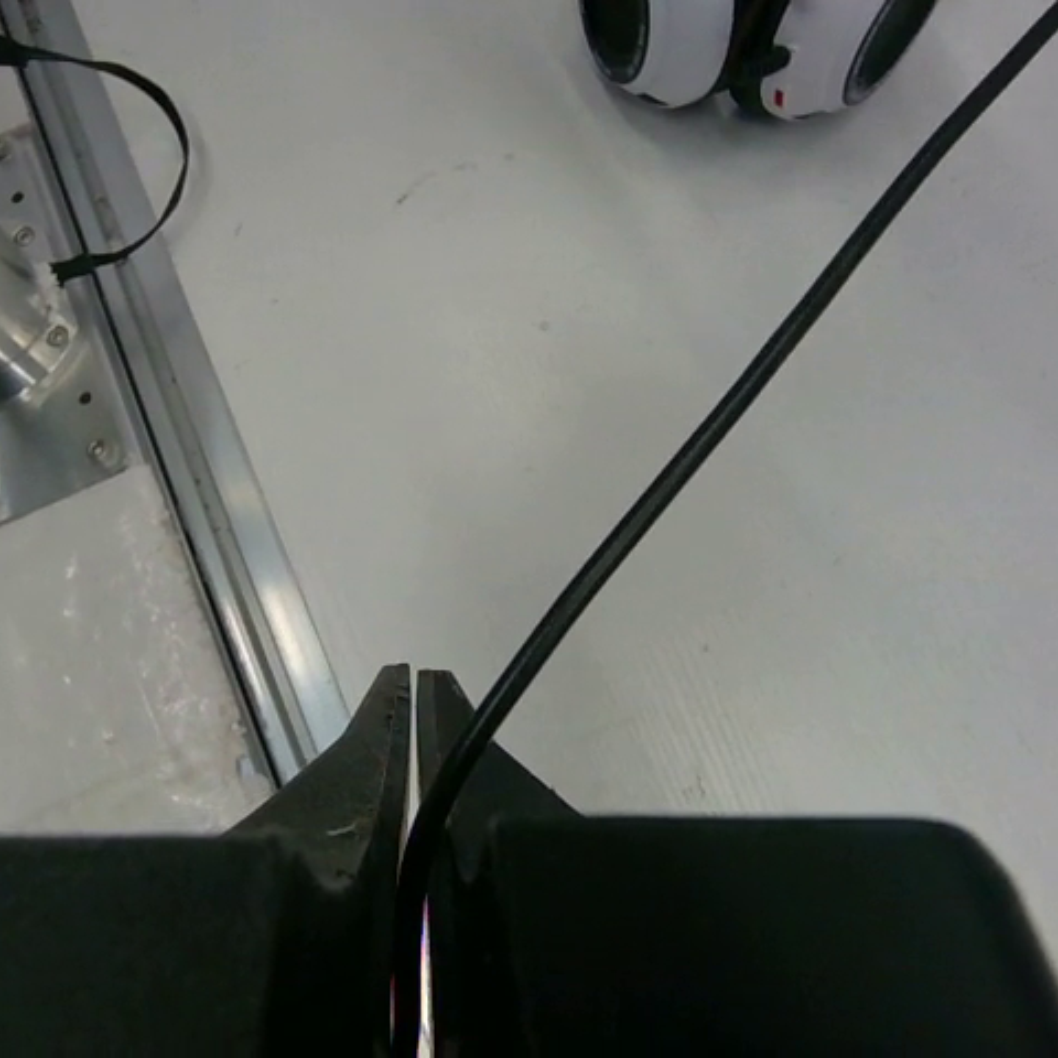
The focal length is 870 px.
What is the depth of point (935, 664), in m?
0.339
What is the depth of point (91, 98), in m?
0.448
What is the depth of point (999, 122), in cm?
39.6
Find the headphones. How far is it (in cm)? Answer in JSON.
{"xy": [792, 60], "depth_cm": 34.8}
